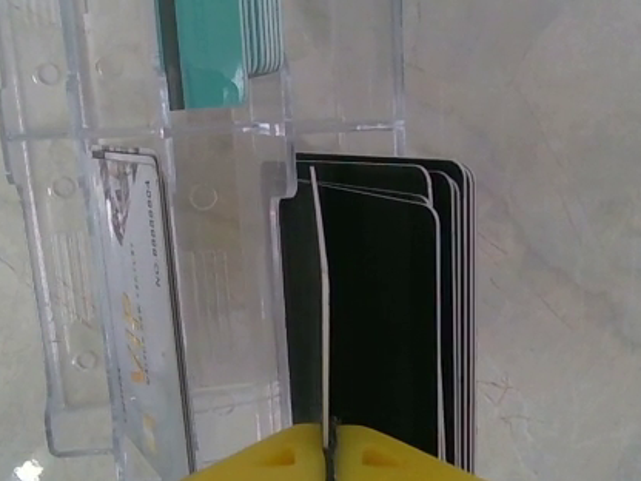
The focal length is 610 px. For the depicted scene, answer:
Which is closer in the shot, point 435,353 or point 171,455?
point 435,353

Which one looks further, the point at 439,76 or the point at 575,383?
the point at 575,383

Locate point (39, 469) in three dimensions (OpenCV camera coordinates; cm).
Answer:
(-10.3, 8.4, 22.1)

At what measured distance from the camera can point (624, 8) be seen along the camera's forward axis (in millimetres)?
219

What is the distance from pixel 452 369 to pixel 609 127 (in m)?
0.16

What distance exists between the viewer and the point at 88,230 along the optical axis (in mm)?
204

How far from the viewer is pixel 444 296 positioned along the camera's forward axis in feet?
0.34

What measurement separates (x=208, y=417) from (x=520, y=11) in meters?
0.17

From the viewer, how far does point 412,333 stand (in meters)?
0.11

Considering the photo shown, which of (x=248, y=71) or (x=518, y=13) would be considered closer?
(x=248, y=71)

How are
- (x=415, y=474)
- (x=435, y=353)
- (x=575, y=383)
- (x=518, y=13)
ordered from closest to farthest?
(x=415, y=474) < (x=435, y=353) < (x=518, y=13) < (x=575, y=383)

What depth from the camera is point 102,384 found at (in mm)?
217

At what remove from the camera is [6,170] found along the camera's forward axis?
0.20 meters

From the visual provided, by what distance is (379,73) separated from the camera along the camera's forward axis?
0.21 m

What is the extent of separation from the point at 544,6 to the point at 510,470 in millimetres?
184

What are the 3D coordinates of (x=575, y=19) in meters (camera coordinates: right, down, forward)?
(0.092, -0.080, 0.217)

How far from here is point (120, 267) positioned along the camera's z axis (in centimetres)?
16.4

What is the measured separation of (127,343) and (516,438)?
0.543 feet

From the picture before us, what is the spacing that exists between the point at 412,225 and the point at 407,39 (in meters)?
0.12

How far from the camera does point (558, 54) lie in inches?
8.61

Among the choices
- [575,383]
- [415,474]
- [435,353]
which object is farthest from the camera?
[575,383]

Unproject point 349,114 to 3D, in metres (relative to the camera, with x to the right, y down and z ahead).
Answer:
(0.010, -0.044, 0.212)
